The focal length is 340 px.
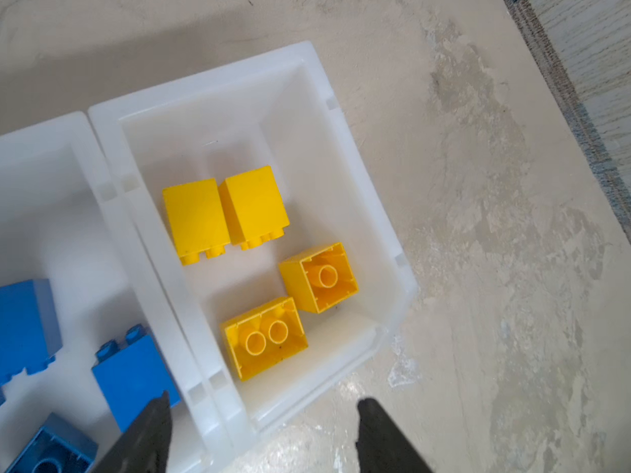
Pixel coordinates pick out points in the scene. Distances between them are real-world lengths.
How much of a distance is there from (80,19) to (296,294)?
22.5 cm

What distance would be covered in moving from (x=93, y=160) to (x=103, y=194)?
0.046 ft

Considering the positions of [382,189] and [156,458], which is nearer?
[156,458]

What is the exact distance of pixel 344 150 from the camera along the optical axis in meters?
0.188

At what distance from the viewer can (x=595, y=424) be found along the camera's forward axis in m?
0.376

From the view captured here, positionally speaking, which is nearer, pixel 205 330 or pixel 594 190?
pixel 205 330

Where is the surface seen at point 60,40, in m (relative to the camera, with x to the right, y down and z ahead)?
(-0.166, -0.119, 0.195)

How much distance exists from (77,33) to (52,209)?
0.369 ft

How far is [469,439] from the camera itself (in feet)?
1.010

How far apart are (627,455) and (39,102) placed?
580mm

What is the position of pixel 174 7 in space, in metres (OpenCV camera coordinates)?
(-0.103, -0.156, 0.231)

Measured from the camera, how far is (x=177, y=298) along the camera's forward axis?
141mm

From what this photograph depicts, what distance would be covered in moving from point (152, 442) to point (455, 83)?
36.7cm

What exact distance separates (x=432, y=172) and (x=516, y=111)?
0.439 feet

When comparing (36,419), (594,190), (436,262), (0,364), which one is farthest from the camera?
(594,190)

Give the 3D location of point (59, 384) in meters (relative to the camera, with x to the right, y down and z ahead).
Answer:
(-0.146, 0.079, 0.178)

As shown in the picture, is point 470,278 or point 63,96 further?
point 470,278

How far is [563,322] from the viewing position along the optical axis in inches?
14.71

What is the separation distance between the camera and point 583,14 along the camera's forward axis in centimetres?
40.9

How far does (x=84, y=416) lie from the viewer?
182 mm

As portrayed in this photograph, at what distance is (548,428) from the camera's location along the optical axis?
348 mm

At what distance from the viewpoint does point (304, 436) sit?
244 millimetres

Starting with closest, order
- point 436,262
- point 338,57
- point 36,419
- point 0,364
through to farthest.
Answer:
point 0,364 < point 36,419 < point 338,57 < point 436,262
